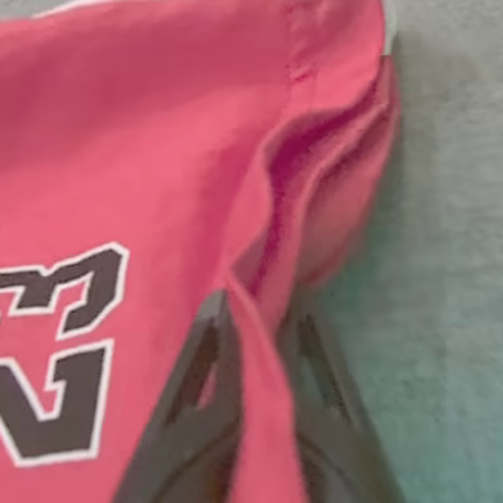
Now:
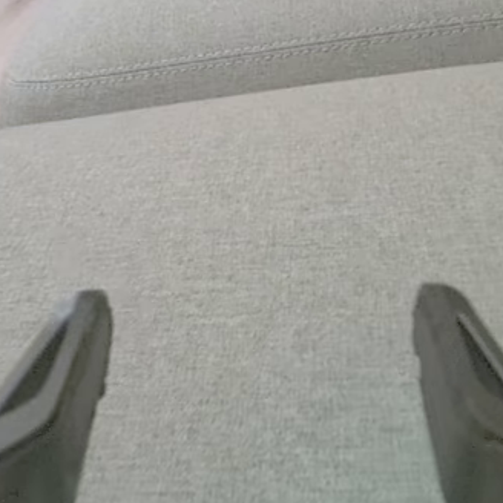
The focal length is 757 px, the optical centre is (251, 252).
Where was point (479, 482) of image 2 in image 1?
on the gripper
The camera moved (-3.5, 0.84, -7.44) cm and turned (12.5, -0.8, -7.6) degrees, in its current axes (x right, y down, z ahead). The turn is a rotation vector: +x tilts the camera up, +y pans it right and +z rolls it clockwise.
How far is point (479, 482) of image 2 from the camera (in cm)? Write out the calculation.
Match in image 1: it moves with the camera, so can't triangulate
Estimated depth ≈ 8.2 cm
